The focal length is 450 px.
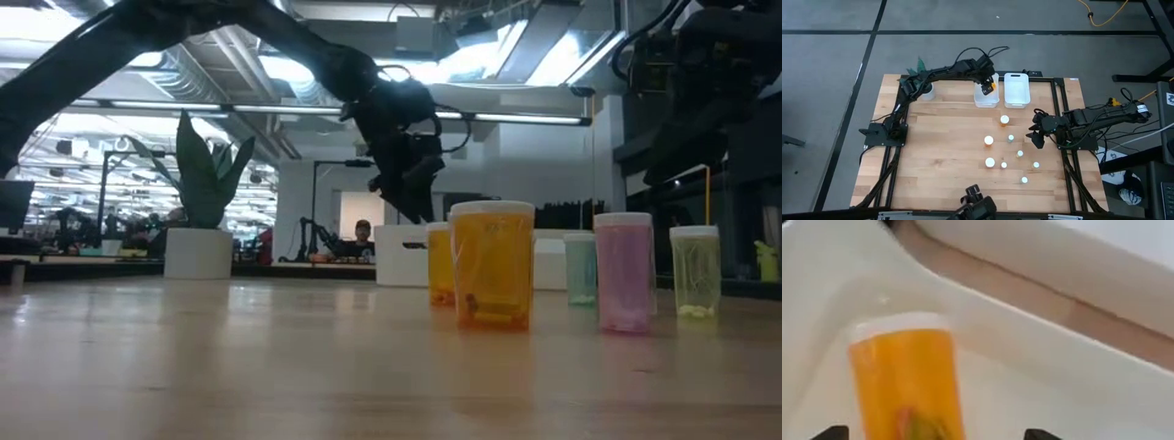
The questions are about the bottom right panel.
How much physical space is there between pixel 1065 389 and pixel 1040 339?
0.026 m

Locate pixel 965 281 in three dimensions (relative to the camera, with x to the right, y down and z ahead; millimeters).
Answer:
(-7, -22, 220)

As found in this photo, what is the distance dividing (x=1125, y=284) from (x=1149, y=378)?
0.044 m

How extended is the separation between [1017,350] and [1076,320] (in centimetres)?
3.2

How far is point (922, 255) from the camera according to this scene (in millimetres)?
223

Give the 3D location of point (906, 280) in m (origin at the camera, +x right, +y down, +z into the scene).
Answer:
(-0.027, -0.018, 0.170)

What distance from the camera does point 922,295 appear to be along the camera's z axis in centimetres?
17.9

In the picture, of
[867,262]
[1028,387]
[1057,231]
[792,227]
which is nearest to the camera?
[792,227]

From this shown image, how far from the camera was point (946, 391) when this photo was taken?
0.167 metres

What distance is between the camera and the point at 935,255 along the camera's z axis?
22.3 centimetres

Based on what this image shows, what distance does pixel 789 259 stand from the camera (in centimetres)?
13.5

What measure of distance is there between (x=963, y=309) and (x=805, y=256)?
0.069 metres

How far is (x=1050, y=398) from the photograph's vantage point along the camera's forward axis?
20.7 centimetres

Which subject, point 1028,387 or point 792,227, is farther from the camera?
point 1028,387

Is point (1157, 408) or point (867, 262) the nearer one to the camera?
point (867, 262)

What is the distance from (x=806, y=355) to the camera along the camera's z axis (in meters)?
0.184

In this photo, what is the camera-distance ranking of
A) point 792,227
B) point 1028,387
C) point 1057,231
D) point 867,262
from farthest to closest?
point 1028,387 → point 1057,231 → point 867,262 → point 792,227

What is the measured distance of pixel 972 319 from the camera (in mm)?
192

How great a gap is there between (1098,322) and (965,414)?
0.074 meters

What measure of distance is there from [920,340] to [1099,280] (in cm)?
8.2

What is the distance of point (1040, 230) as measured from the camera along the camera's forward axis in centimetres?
18.5

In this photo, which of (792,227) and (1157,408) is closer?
(792,227)

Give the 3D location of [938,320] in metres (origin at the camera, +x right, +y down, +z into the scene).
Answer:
(-0.016, -0.003, 0.177)
